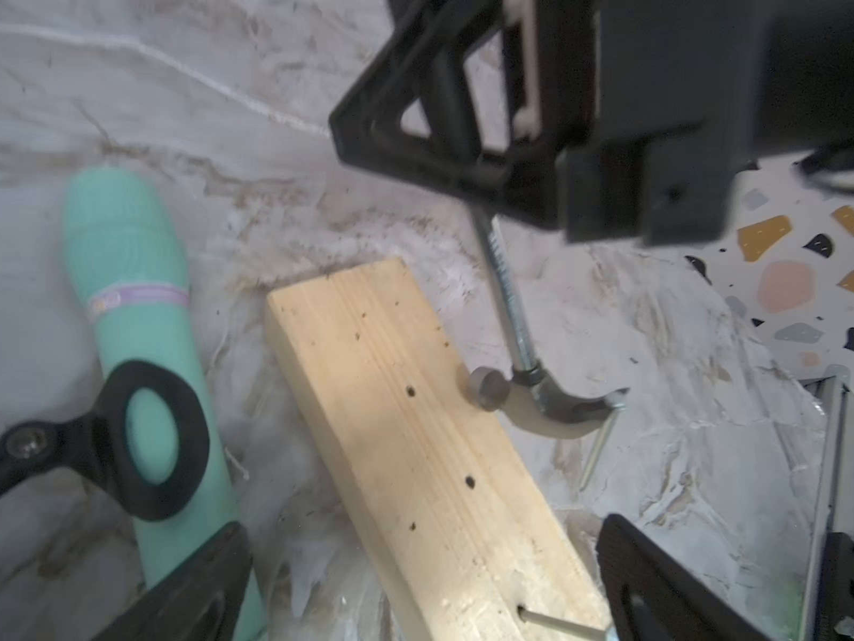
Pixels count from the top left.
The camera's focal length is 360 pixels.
tool tip to the wooden block at x=463, y=535: 3 in
